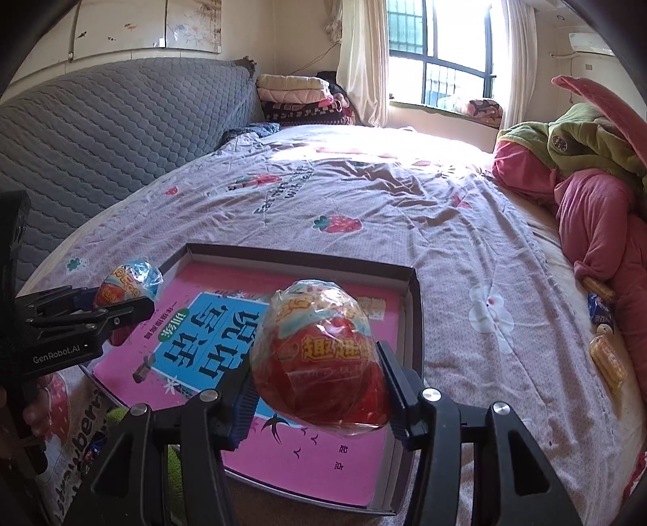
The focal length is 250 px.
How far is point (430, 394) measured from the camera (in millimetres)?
74

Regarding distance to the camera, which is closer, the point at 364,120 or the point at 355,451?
the point at 355,451

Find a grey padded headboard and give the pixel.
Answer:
(101, 134)

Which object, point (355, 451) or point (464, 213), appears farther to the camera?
point (464, 213)

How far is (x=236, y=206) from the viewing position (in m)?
0.435

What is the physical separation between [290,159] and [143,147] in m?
0.587

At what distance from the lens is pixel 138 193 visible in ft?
1.963

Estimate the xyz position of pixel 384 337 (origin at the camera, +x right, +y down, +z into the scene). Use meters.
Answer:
(0.057, 0.048, 0.214)

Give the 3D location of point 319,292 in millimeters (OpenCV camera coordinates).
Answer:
(-1, 4, 102)

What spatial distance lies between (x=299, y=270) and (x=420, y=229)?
21.5cm

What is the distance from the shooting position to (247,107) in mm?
1258

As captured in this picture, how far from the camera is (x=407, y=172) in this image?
0.552 meters

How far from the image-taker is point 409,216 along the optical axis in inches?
15.73

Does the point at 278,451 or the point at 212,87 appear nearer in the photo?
the point at 278,451

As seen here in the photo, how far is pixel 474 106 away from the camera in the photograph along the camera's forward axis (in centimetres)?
171.3

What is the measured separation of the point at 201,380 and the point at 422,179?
1.935ft

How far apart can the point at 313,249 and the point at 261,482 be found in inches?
11.00

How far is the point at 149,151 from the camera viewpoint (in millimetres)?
671
